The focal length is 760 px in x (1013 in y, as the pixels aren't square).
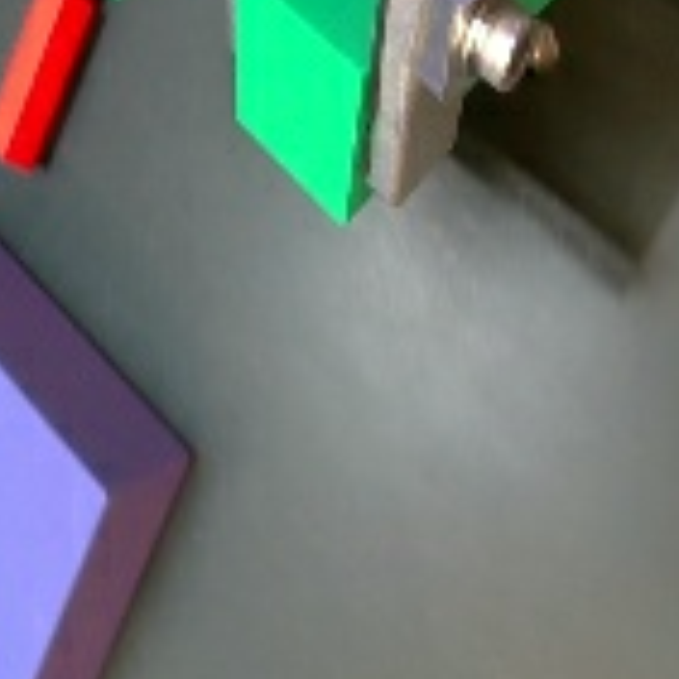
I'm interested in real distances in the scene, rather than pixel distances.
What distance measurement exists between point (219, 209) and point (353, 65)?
0.150m

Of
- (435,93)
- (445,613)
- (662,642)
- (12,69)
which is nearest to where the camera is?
(435,93)

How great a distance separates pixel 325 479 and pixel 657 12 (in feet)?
0.492

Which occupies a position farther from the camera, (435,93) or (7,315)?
(7,315)

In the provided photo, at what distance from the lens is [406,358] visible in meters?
0.250

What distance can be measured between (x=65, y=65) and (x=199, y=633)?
0.167 metres

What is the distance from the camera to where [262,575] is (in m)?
0.272

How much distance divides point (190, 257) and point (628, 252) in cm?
14.8

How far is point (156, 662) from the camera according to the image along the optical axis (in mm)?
289

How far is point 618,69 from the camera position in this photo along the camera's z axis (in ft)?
0.713

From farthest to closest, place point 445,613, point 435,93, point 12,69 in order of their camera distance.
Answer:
point 12,69 > point 445,613 > point 435,93

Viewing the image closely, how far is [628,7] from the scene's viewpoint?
0.216 m

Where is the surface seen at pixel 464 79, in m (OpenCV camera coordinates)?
(0.020, -0.031, 0.118)

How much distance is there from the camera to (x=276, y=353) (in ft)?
0.870

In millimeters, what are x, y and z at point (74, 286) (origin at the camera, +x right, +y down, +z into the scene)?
(-105, -16, 292)

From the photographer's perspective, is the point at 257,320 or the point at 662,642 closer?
the point at 662,642

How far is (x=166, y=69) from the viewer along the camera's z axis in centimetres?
27.3

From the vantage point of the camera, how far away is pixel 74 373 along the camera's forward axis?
0.862 ft

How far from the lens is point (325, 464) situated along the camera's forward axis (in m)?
0.262

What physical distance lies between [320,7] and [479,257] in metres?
0.122

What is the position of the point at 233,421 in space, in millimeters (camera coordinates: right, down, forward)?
(-38, 22, 272)

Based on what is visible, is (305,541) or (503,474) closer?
(503,474)

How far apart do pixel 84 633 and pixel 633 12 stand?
23.1 cm
